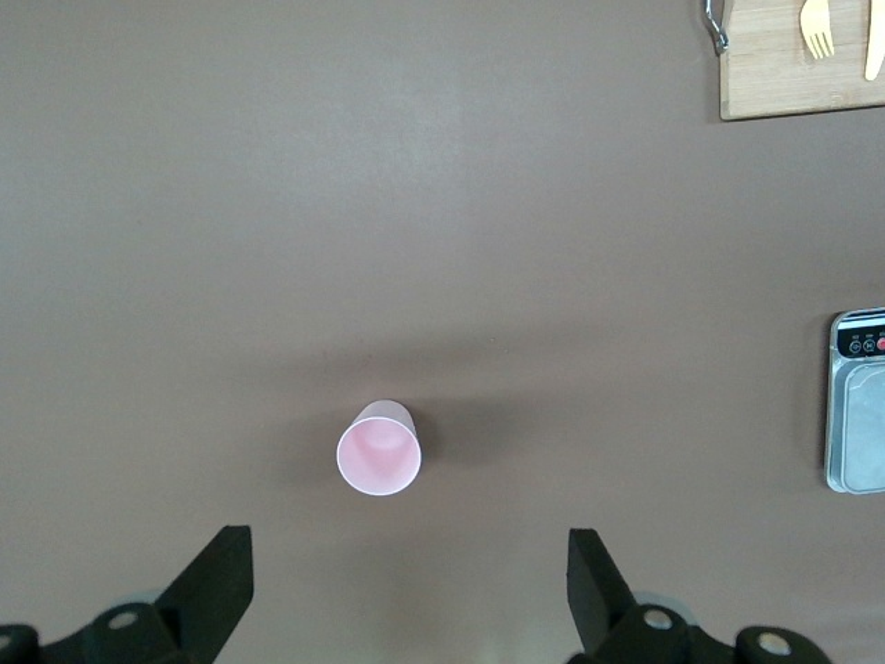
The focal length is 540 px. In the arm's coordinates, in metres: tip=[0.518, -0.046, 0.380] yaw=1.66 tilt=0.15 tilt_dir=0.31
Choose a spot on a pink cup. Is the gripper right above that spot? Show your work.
Pink cup: at (379, 450)
Where the gripper would land: (423, 311)
Offset right in the picture: about -0.049 m
Offset up in the picture: about -0.140 m
Picture right, in the arm's axes = (cos(yaw), sin(yaw)) = (cos(1.66), sin(1.66)) = (-0.089, 0.996)
Picture up, in the arm's axes = (-sin(yaw), cos(yaw)) = (-0.996, -0.089)
Move = offset right * picture right + offset up * picture up = -0.049 * (-0.089, 0.996) + (-0.140) * (-0.996, -0.089) = (0.144, -0.036) m
Target = tip + move = (0.518, -0.046) + (0.144, -0.036) = (0.662, -0.082) m
Distance to move = sqrt(0.144^2 + (-0.036)^2) = 0.148 m
Lined up (within 0.02 m)? 0.148 >= 0.02, so no
